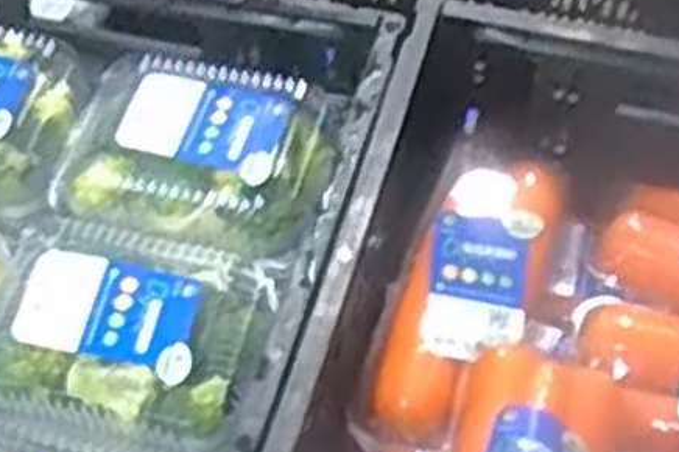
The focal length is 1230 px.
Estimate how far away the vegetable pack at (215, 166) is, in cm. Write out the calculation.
Edges: (80, 122), (332, 180)
True span ≈ 16.4 cm
Apparent span = √((332 − 80)² + (180 − 122)²) = 259 px
Distance from the camera = focal length × true span ÷ apparent span = 1230 × 16.4 ÷ 259 = 77.9 cm
